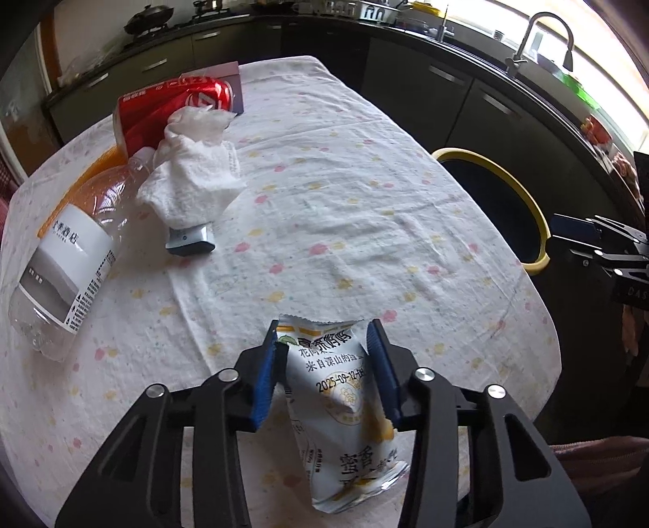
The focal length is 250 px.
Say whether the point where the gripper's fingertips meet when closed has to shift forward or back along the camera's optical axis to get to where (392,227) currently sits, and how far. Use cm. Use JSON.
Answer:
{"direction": "forward", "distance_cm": 4.5}

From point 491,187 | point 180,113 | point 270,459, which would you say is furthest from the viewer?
point 491,187

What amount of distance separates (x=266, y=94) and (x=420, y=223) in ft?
0.903

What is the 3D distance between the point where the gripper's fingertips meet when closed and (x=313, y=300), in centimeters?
2.1

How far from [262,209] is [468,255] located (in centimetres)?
16.1

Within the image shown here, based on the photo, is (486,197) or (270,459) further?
(486,197)

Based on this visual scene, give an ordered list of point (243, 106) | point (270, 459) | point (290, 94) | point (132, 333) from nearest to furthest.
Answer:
point (270, 459) < point (132, 333) < point (243, 106) < point (290, 94)

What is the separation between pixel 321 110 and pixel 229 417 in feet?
1.014

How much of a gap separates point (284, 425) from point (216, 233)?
0.418ft

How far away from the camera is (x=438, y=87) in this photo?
55.1 centimetres

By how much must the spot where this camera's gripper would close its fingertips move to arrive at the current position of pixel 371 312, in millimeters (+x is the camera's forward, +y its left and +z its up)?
(11, -29, 9)

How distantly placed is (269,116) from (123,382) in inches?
11.31

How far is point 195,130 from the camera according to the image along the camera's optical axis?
141mm

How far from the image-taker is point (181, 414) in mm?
60

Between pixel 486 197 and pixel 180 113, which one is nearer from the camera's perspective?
pixel 180 113

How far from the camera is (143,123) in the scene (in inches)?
5.53

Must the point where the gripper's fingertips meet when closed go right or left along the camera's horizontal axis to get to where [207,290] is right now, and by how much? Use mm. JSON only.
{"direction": "left", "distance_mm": 69}

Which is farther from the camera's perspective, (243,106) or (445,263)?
(243,106)

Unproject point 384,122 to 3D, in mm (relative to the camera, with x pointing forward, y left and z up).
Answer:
(256, -75, 173)

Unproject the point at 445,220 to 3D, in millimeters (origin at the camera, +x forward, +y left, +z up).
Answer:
(186, -102, 39)

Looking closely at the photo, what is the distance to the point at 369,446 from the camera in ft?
0.259

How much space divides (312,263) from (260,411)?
0.099 meters

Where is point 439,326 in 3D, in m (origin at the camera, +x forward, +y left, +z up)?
(0.141, -0.074, -0.037)

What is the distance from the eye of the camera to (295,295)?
0.470 ft

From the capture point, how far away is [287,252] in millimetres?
157

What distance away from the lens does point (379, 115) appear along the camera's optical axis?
0.265m

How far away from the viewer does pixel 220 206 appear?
0.148 meters
